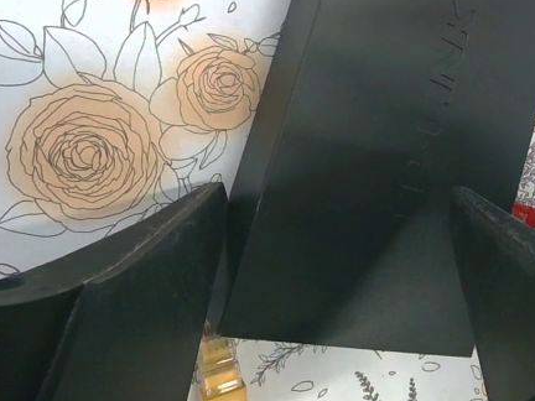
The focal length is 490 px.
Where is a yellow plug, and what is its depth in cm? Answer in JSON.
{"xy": [222, 388], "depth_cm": 14.5}
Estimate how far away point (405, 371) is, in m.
0.197
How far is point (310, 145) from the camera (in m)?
0.137
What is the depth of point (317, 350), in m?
0.175
